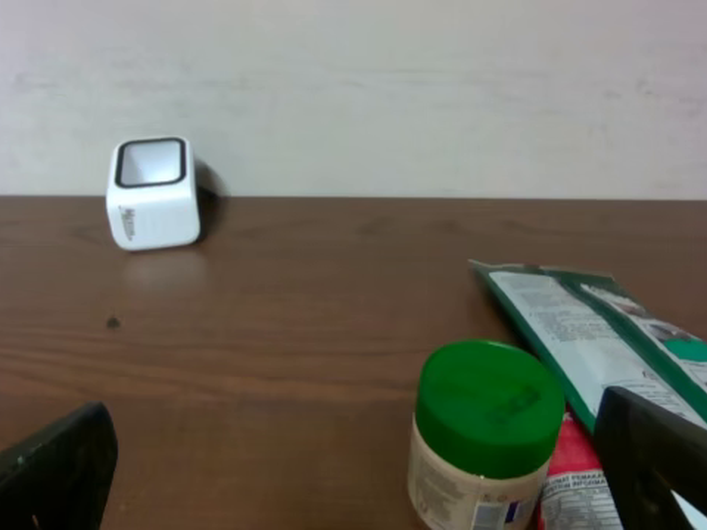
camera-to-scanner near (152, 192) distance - 47 cm
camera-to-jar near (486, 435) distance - 20 cm
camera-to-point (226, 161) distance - 59 cm
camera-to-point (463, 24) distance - 50 cm
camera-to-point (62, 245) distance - 51 cm
